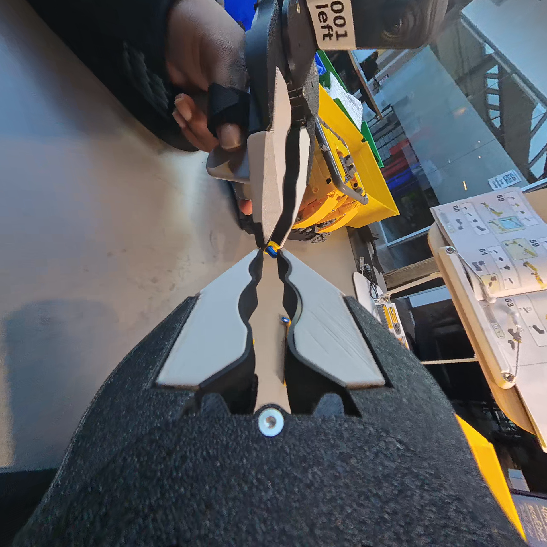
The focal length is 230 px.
Checking the surface at [73, 321] against the surface at [66, 190], the one with less depth is the surface at [73, 321].
The surface at [148, 325] is farther from the camera than the surface at [55, 358] by 3.9 cm.
In the real scene, the surface at [417, 315] and the surface at [55, 358] are separated by 410.2 cm, point to point.
The surface at [528, 357] sits deeper in the scene than the surface at [68, 339], by 18.1 cm.
By my estimate, the surface at [417, 315] is 346.8 cm from the camera.
distance from the surface at [528, 357] to the surface at [73, 321] is roughly 50.0 cm
